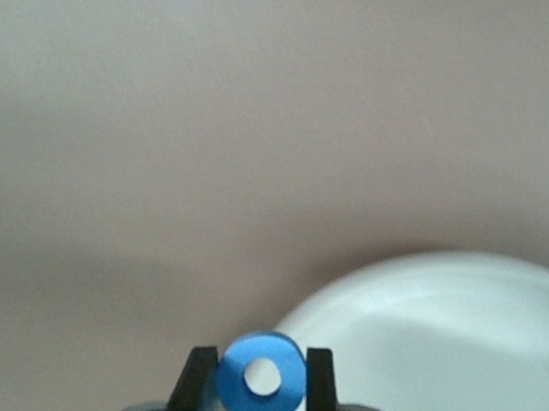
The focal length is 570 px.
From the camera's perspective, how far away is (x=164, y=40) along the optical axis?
25.3 centimetres

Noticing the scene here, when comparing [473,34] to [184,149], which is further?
[184,149]

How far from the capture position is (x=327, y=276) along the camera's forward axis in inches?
10.32

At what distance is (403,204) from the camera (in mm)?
253

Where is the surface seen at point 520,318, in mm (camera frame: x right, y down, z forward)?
(109, 50, 247)

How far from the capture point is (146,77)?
25.7 cm

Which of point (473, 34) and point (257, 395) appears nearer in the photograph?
point (257, 395)

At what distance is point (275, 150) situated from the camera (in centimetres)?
25.6

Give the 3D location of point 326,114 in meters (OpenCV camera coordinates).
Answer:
(0.023, -0.041, 0.251)

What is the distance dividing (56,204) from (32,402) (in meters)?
0.102

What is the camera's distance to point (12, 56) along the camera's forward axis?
10.31 inches

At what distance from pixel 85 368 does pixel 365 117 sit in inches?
7.14

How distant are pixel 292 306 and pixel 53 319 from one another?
11.7cm

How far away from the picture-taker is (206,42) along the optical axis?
0.251 metres

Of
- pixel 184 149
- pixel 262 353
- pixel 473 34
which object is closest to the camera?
pixel 262 353

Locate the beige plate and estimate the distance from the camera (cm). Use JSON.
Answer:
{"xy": [488, 324], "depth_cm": 25.1}

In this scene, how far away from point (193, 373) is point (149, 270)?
132mm

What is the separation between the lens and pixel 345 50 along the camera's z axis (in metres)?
0.245
